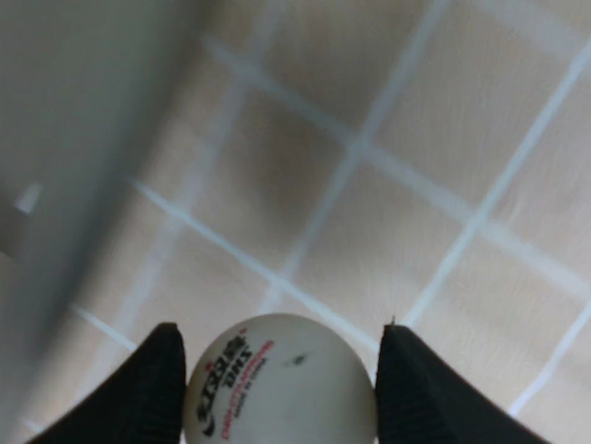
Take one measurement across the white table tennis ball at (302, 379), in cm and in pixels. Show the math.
True span ≈ 3.4 cm
Endpoints: (191, 379), (369, 379)
Apparent span = 369 − 191 = 178 px
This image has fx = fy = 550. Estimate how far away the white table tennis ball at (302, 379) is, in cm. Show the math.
Depth = focal length × true span / apparent span = 550 × 3.4 / 178 = 10.5 cm
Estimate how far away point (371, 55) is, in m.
0.157
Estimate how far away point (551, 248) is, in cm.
15.8
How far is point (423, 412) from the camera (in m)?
0.090
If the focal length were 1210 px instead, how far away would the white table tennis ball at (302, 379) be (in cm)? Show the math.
Depth = focal length × true span / apparent span = 1210 × 3.4 / 178 = 23.1 cm
